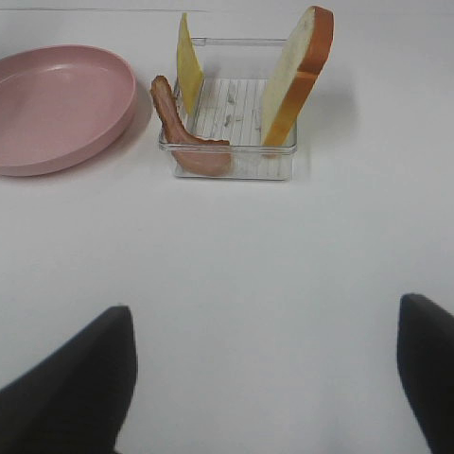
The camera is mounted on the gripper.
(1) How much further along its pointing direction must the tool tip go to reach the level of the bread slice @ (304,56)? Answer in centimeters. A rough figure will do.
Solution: 33 cm.
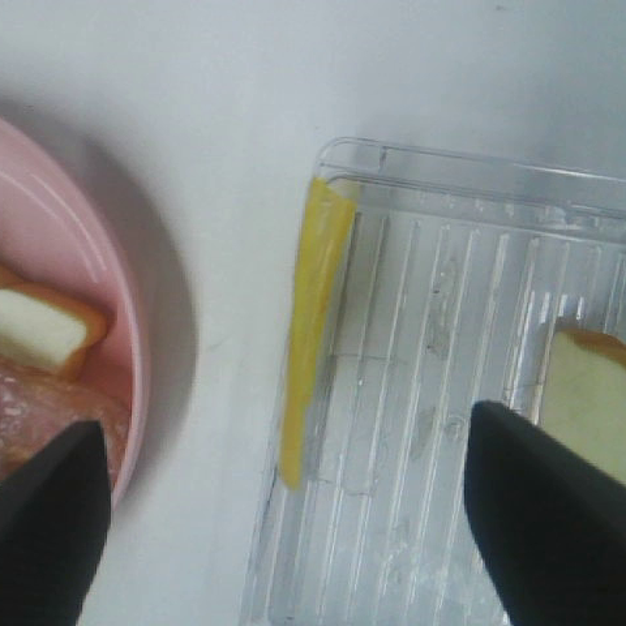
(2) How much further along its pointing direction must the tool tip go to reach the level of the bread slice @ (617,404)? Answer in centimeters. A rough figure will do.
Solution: 7 cm.
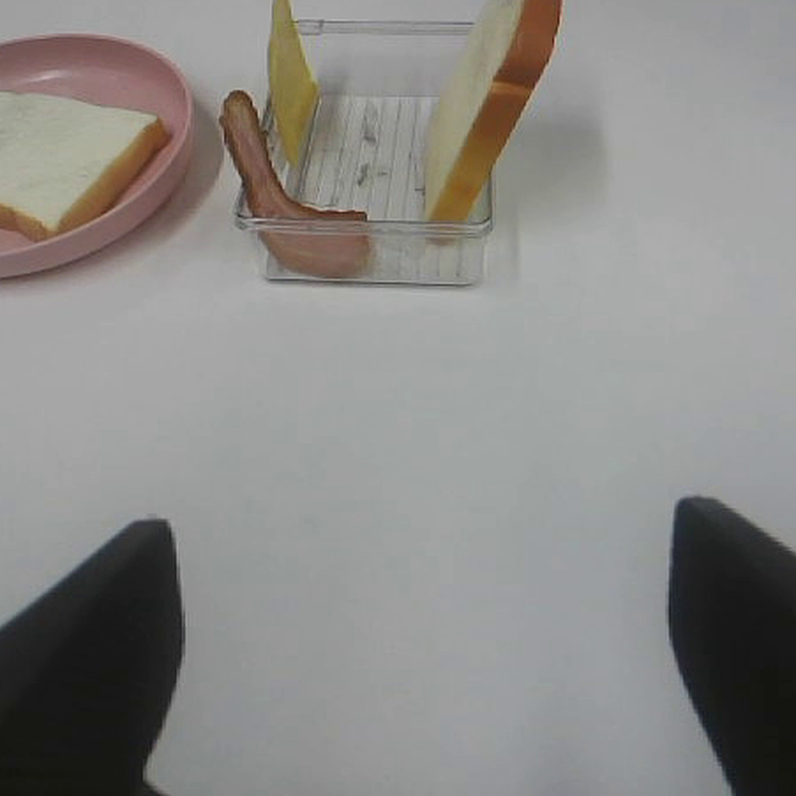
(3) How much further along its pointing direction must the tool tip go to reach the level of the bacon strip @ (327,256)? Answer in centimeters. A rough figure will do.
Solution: 35 cm.
